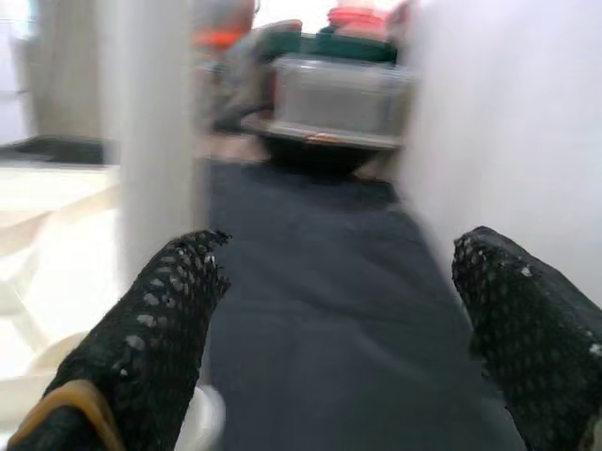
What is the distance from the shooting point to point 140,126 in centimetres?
13.5

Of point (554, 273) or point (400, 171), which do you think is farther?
point (400, 171)

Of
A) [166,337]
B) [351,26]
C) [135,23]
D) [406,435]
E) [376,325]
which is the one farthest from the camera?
[351,26]

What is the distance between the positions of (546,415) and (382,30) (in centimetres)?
110.3

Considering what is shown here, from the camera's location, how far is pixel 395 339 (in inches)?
13.63

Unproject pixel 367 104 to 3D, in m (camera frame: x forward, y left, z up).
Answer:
(0.806, -0.139, 0.247)

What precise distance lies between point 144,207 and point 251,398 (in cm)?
18.1

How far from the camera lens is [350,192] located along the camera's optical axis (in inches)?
30.33

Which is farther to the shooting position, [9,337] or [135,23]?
[9,337]

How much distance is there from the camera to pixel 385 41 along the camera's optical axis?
813mm

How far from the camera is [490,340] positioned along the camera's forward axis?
81 mm

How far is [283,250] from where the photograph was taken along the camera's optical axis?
48.7cm

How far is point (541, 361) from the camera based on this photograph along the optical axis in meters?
0.067

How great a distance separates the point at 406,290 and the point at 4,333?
0.366 meters

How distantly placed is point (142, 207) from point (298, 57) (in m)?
0.754

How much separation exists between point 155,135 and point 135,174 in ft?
0.054

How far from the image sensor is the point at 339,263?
0.470 metres

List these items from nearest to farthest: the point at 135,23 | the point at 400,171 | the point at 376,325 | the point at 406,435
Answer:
1. the point at 135,23
2. the point at 406,435
3. the point at 376,325
4. the point at 400,171

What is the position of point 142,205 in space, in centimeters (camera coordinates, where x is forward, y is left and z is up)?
(14.4, 6.0, 0.6)

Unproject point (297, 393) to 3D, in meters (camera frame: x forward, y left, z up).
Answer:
(0.276, 0.003, -0.126)

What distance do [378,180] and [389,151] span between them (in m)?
0.070

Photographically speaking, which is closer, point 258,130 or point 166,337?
point 166,337

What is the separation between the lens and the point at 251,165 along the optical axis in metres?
0.881
